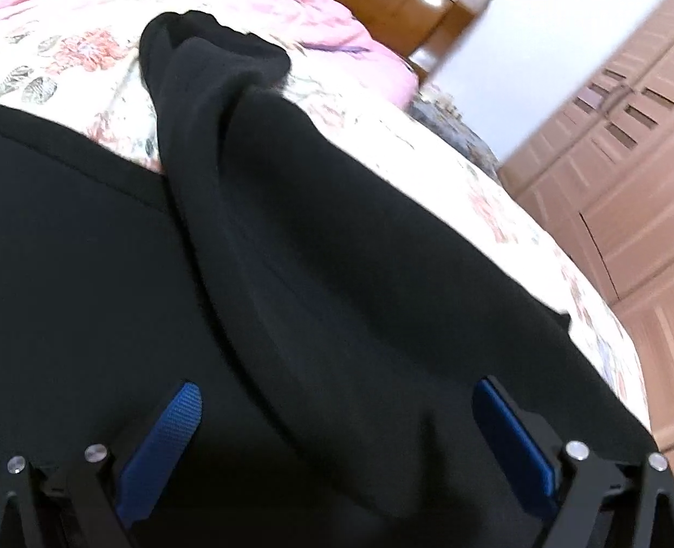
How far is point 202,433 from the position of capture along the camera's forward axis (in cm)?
10.2

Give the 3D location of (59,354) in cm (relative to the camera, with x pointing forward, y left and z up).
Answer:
(8.7, 10.1, -2.8)

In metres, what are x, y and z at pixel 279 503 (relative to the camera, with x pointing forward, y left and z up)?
(0.099, 0.021, -0.083)

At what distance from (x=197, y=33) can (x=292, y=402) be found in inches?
13.24

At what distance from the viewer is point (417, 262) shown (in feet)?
0.471

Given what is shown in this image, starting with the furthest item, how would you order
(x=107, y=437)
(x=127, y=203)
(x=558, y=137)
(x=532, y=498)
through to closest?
(x=558, y=137) → (x=127, y=203) → (x=107, y=437) → (x=532, y=498)

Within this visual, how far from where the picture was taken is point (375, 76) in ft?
2.912

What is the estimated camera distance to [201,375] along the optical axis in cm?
11.3

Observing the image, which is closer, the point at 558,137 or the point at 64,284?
the point at 64,284

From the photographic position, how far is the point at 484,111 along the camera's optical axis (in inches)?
59.09

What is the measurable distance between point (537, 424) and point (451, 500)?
3.02 inches

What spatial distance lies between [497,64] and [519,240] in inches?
59.61

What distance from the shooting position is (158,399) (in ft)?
0.326

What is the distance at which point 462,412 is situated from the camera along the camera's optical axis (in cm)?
14.6

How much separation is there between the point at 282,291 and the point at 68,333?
0.093 m

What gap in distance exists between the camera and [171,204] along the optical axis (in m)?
0.147

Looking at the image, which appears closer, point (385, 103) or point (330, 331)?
point (330, 331)

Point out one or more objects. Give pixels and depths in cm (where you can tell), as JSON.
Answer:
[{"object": "pink quilt", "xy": [70, 2]}, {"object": "bed", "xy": [499, 196], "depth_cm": 39.4}]
